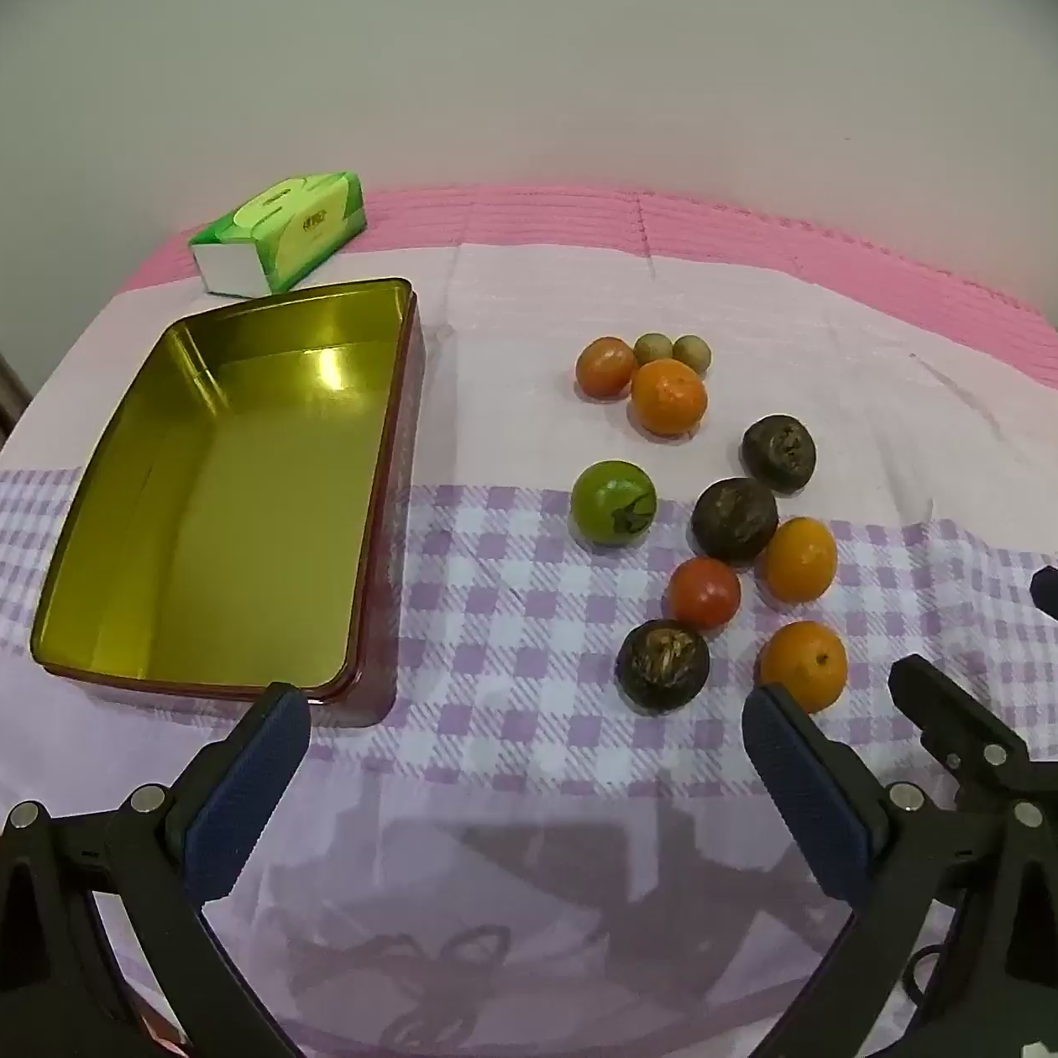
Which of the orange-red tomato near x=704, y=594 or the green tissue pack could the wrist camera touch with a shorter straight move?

the orange-red tomato

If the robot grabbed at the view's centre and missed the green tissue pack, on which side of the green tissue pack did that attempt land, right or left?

right

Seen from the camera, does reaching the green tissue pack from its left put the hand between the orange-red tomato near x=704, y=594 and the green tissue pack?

no

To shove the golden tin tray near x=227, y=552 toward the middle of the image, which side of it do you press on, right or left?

left

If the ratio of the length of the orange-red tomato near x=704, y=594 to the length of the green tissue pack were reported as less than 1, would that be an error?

no

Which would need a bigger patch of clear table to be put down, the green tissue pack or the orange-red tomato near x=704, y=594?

the green tissue pack

